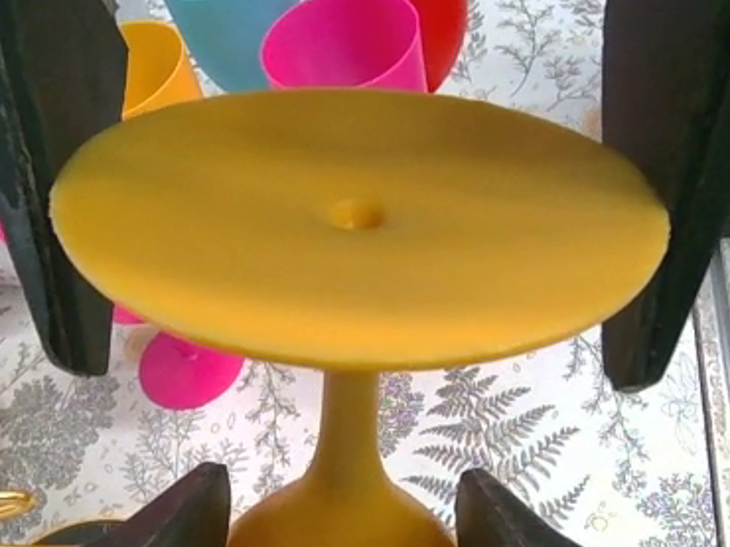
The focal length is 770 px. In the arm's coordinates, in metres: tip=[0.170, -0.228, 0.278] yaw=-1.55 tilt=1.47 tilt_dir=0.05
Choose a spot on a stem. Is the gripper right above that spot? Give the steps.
Stem: at (344, 461)
Going straight down, the gripper lands at: (332, 483)
Error right in the picture ≈ 0.009 m
Error up in the picture ≈ -0.010 m, after correcting for the viewing angle (in raw pixels, the point is above the landing spot)
Picture right, in the arm's axes = (cos(yaw), sin(yaw)) = (cos(-1.55), sin(-1.55)) = (0.021, -1.000)
Picture up, in the arm's axes = (-sin(yaw), cos(yaw)) = (1.000, 0.021)
Move = error right × picture right + error up × picture up = 0.009 × (0.021, -1.000) + (-0.010) × (1.000, 0.021) = (-0.010, -0.009) m
New position = tip + move = (0.170, -0.228) + (-0.010, -0.009) = (0.160, -0.237) m
Length of the move = √((-0.010)² + (-0.009)²) = 0.013 m
Lined up (within 0.02 m)? 0.013 < 0.02, so yes
